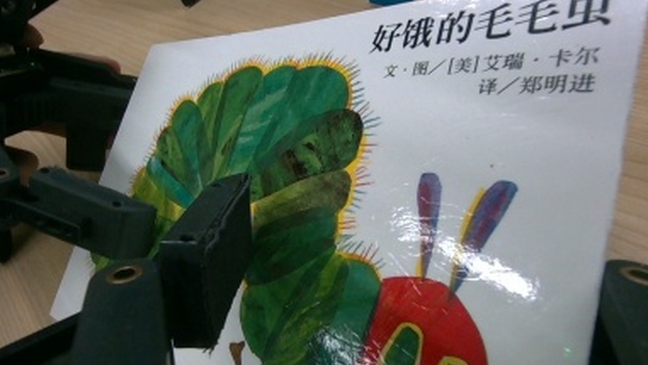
Prompt: Depth-wise, which is further back, the point at 4,53 or the point at 599,233?
Response: The point at 4,53

Prompt: Next, the distance between the point at 94,112 and the point at 380,248. In cm, please.
Response: 16.7 centimetres

Prompt: What's the depth to the point at 94,112? In cm, please.
Response: 17.9 centimetres

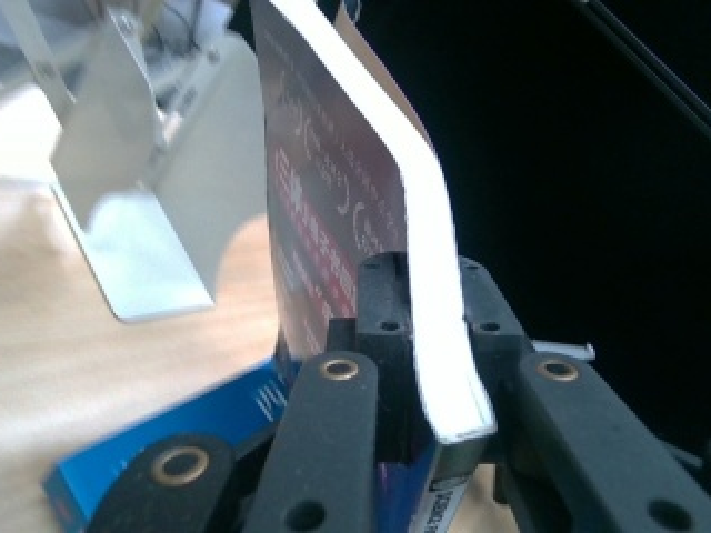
Prompt: Depth-wise, which is further back, the point at 663,187 or the point at 125,203?
Response: The point at 663,187

Prompt: Next, the distance between the point at 14,407 and the point at 663,187. In cm, please.
Response: 119.2 centimetres

Prompt: What's the depth to the point at 696,396? In cm, please.
Response: 106.6 centimetres

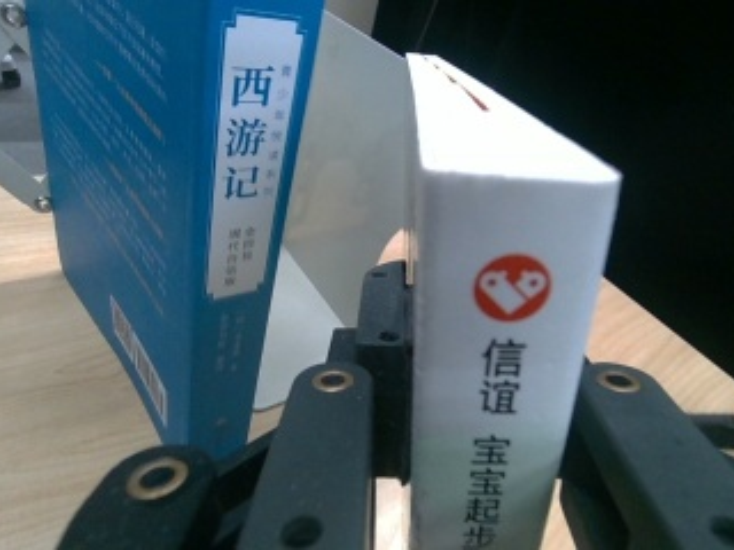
Prompt: Depth-wise, which is further back, the point at 244,262 or the point at 74,230?
Response: The point at 74,230

Prompt: Next, the distance between the point at 216,328 and the point at 537,436. In cm, please.
Response: 12.8 centimetres

Prompt: What's the depth to the point at 340,184? In cm, please.
Response: 31.2 centimetres

